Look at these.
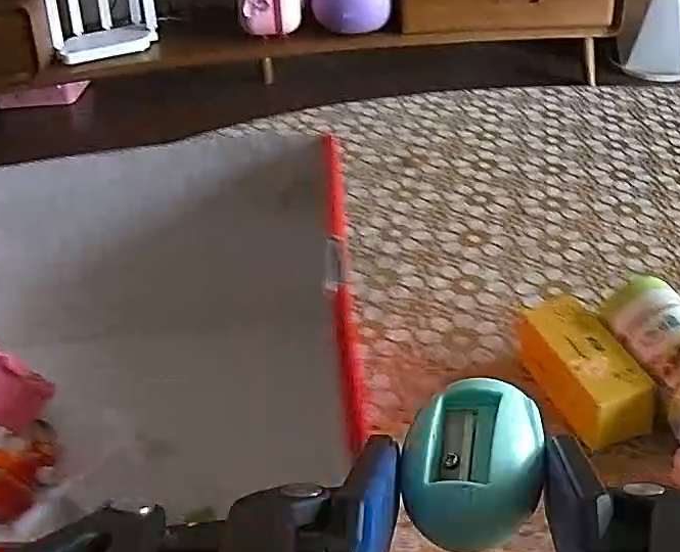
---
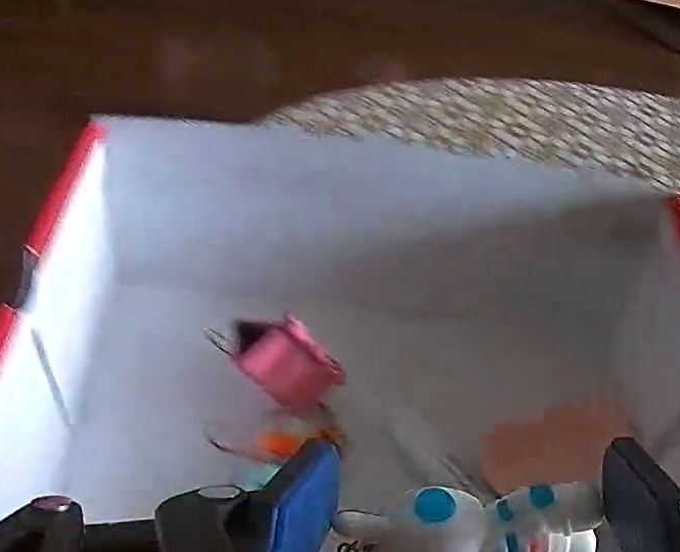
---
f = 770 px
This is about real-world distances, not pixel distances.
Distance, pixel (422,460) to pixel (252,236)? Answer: 13.7 cm
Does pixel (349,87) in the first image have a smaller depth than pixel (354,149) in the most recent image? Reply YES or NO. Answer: NO
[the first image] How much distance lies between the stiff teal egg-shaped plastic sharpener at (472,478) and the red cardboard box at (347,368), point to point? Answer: 9.4 cm
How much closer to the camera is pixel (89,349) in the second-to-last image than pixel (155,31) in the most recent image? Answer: 115.1 cm
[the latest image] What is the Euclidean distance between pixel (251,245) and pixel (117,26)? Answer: 135.7 cm
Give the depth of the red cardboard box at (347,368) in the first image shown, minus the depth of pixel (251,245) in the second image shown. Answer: -15.8 cm
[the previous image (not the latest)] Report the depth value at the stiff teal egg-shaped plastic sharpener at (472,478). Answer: 13.5 cm
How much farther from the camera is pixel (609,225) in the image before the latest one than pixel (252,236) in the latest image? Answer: 8.3 cm
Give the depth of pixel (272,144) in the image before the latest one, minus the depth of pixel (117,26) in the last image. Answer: -120.3 cm
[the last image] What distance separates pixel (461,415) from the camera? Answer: 36.8 cm
